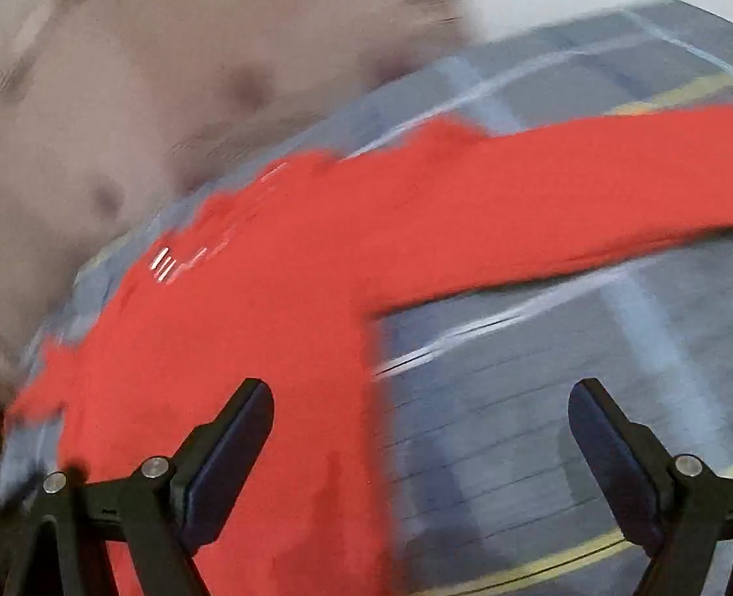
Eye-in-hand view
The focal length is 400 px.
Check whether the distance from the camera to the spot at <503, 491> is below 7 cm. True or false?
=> false
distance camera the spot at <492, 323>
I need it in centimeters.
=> 17.6 cm
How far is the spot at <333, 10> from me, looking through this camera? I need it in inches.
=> 12.2 in
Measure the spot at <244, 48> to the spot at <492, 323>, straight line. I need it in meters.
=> 0.343 m
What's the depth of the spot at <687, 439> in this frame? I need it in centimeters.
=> 10.3 cm
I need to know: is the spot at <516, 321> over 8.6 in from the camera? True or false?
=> false
